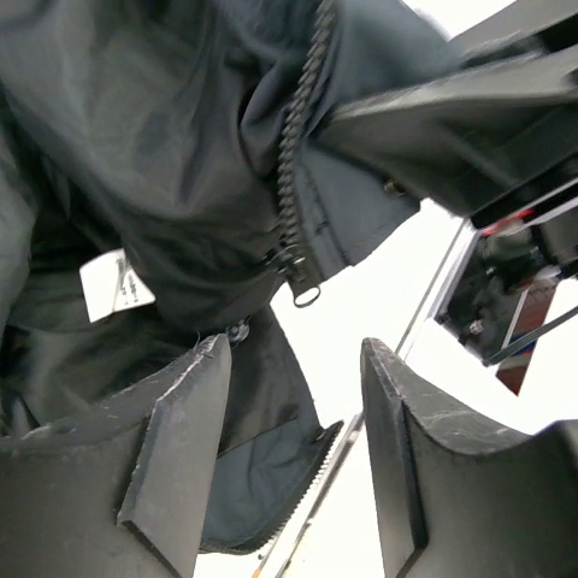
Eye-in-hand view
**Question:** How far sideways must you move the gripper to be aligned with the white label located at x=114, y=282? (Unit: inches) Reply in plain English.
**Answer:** The lateral move that lines the hand up with the white label located at x=114, y=282 is 4.3 in to the left.

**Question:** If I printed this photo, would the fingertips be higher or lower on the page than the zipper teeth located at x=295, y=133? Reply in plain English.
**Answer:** The fingertips are lower in the photo.

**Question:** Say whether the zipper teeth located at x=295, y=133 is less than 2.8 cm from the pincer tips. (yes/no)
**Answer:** No.

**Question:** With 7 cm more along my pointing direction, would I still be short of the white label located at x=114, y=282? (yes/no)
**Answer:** Yes.

